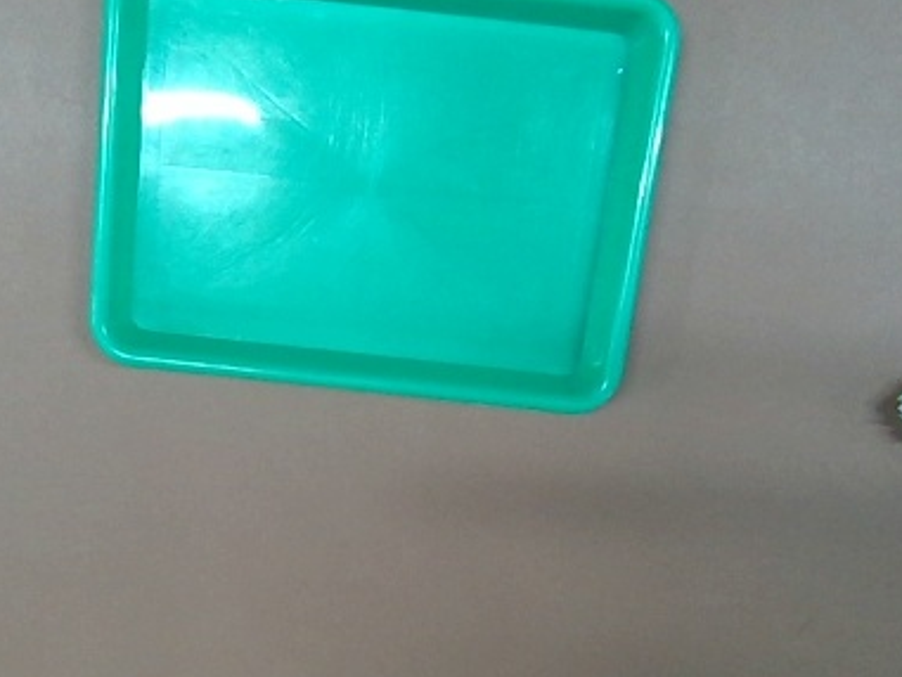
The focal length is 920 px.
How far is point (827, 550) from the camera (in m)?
0.63
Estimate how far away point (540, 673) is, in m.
0.65
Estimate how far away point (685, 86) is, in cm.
55.9
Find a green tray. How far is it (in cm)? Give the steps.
Position in the image: (377, 176)
Endpoints: (100, 147), (646, 205)
Apparent size = sqrt((646 - 100)^2 + (205 - 147)^2) = 549 px
Actual size ≈ 33.3 cm
Distance from the camera = focal length * actual size / apparent size = 920 * 33.3 / 549 = 55.8 cm
